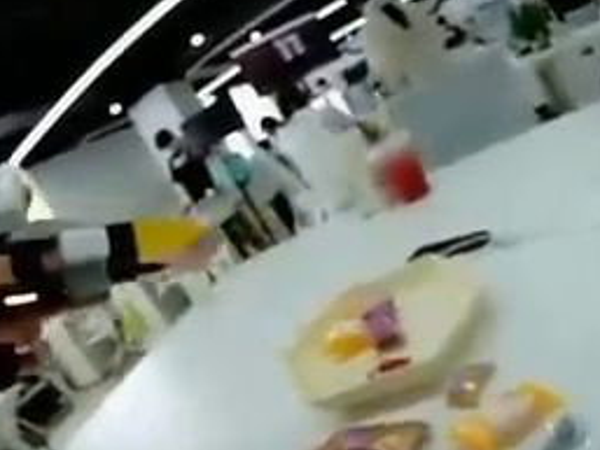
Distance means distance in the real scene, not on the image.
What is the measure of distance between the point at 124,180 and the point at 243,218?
70.52 inches

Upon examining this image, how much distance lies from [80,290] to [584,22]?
3.889 meters

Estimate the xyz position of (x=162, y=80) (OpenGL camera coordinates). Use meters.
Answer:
(-1.568, 1.694, -5.378)

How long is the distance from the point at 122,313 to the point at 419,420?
13.561 ft

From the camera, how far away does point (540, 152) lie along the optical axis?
779 mm

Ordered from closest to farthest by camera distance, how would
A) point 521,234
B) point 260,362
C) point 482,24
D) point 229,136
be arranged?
point 521,234 < point 260,362 < point 229,136 < point 482,24

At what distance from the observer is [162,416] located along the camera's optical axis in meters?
0.627

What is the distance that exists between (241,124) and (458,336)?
392.8 cm

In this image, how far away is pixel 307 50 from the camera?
3009 mm

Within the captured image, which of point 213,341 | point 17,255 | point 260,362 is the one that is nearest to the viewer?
point 17,255

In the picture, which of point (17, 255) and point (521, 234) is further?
point (521, 234)

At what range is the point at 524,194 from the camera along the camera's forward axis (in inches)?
25.21

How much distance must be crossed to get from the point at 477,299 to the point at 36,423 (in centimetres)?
230.7

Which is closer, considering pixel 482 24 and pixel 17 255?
pixel 17 255

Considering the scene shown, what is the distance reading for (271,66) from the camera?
297.2cm

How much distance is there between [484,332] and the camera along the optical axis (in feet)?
1.296

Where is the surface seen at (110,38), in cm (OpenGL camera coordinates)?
(-181.9, 186.4, -433.5)

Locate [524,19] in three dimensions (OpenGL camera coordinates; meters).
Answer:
(1.375, 1.350, -2.716)

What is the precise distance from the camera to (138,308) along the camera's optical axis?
4.004m

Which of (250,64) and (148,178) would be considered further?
(148,178)

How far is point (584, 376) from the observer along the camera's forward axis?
0.899 feet

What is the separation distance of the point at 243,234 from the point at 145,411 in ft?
11.897

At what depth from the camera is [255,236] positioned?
4.299 meters
